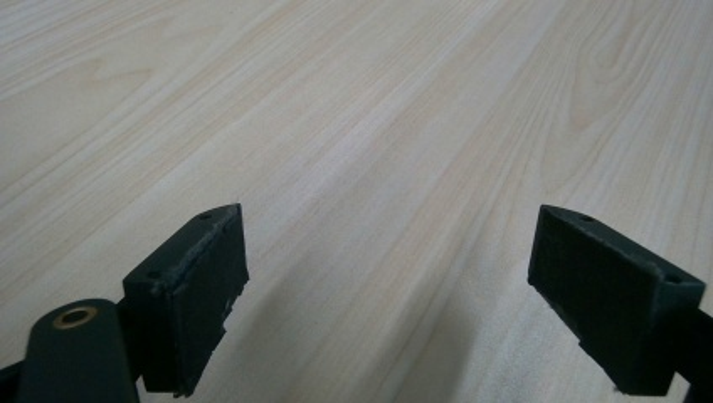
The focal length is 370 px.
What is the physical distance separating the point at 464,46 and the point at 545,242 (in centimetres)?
13.5

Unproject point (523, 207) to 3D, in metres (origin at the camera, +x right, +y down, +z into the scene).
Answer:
(0.066, 0.002, 0.144)

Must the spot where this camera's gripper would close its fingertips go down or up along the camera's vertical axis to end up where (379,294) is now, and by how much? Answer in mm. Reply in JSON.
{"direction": "down", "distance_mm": 24}

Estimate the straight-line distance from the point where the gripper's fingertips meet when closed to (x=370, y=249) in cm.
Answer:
1.9

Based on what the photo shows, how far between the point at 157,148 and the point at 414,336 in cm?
11.8

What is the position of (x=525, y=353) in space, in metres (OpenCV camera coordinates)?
(0.055, 0.049, 0.117)

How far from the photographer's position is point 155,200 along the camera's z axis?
0.431 feet

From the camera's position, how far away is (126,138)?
143 mm

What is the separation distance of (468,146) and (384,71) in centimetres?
5.5

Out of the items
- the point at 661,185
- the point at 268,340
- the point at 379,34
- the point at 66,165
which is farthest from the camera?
the point at 379,34

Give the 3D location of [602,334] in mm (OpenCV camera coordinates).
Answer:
(50, 27, 73)

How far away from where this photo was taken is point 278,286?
0.396ft

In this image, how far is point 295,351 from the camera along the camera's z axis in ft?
0.367

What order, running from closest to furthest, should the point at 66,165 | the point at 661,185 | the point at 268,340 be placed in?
the point at 268,340
the point at 66,165
the point at 661,185

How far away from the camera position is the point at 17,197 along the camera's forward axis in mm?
127

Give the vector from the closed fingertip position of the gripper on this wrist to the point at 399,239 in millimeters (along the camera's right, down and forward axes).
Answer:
(6, 6, 19)

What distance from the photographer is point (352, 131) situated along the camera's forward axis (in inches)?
6.09

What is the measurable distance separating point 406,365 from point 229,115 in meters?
0.118

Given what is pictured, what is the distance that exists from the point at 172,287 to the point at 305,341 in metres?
0.062

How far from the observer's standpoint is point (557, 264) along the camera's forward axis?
0.283 feet

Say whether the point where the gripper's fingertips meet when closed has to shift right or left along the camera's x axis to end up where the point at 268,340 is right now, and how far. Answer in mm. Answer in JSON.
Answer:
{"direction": "left", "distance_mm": 37}

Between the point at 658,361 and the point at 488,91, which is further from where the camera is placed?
the point at 488,91

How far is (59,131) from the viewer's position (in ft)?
0.464

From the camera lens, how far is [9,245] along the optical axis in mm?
119

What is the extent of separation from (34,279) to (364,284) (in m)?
0.105

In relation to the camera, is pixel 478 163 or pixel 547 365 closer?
pixel 547 365
